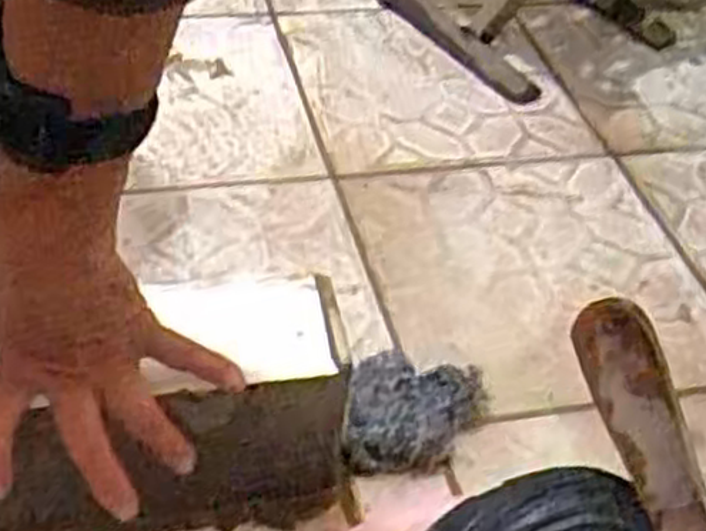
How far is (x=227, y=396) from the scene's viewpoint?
52.9 centimetres

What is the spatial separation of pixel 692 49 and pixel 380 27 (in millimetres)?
313

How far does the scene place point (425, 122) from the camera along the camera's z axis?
0.903 metres

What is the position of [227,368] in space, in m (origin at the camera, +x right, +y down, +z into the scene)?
(-0.064, 0.052, 0.530)

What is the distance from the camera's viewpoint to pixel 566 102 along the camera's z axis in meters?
0.955

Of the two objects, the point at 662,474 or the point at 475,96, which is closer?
the point at 662,474

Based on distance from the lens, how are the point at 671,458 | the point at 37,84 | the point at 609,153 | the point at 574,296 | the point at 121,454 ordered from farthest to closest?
1. the point at 609,153
2. the point at 574,296
3. the point at 121,454
4. the point at 671,458
5. the point at 37,84

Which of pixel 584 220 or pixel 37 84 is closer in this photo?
pixel 37 84

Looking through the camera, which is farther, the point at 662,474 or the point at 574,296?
the point at 574,296

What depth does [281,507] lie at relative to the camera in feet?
1.992

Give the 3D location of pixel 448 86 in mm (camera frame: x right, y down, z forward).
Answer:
(88, -165, 950)

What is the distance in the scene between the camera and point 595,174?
2.900ft

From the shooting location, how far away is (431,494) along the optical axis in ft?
2.139

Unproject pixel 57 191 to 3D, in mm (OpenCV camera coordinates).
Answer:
(-128, -32, 447)

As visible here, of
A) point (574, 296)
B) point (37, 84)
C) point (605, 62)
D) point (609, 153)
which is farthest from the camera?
point (605, 62)

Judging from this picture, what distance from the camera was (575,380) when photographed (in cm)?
70.7

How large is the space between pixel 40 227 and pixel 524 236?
1.506ft

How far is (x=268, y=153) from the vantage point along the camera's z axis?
33.83 inches

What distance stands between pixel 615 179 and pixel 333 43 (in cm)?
29.7

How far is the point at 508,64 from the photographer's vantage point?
3.220ft

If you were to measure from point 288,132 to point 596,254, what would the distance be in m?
0.275

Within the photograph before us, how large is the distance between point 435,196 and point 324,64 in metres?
0.199

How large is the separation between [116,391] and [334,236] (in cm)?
30.5
